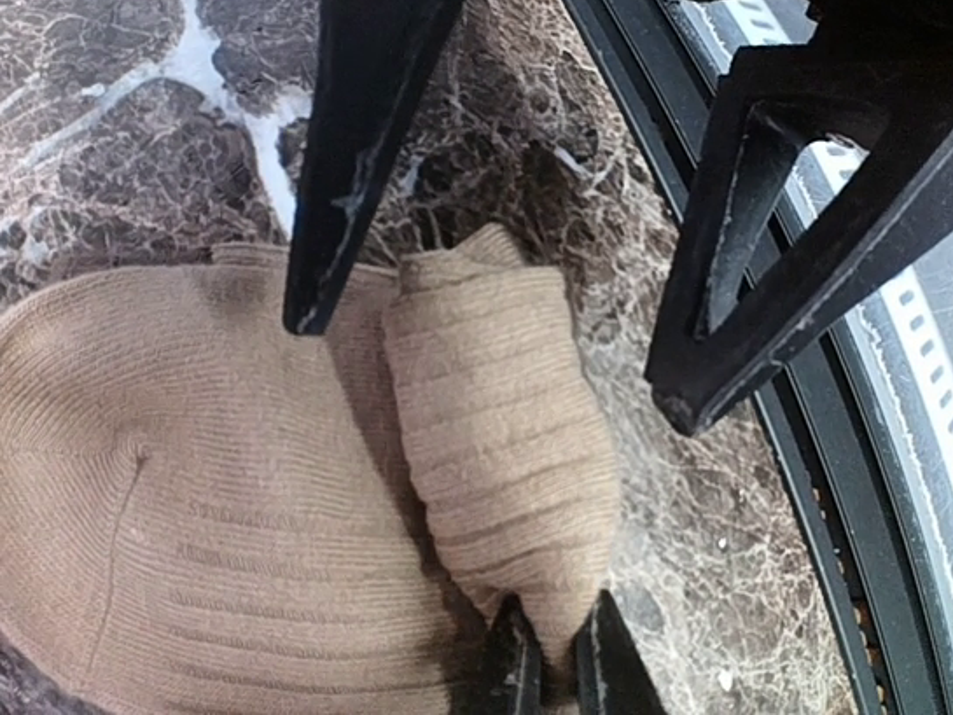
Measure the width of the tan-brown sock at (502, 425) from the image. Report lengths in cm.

3.1 cm.

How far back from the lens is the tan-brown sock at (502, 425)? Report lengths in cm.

8.6 cm.

